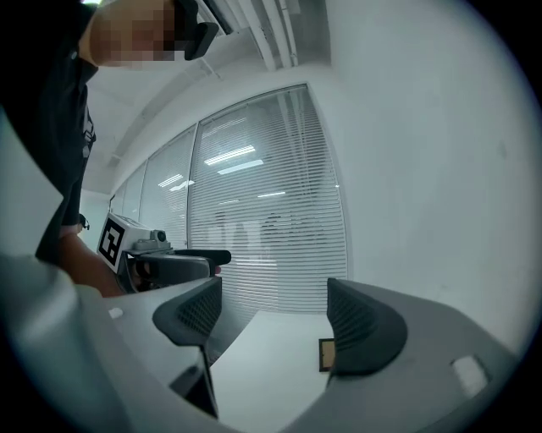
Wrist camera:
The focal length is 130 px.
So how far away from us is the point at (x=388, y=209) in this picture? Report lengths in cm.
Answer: 54.8 centimeters
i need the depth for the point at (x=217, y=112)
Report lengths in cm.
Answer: 103.3 centimeters
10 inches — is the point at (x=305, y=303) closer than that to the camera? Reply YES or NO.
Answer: NO
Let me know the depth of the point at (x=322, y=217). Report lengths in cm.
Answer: 67.8 centimeters
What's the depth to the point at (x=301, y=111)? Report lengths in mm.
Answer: 787 millimeters
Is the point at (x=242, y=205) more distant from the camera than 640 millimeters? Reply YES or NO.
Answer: YES
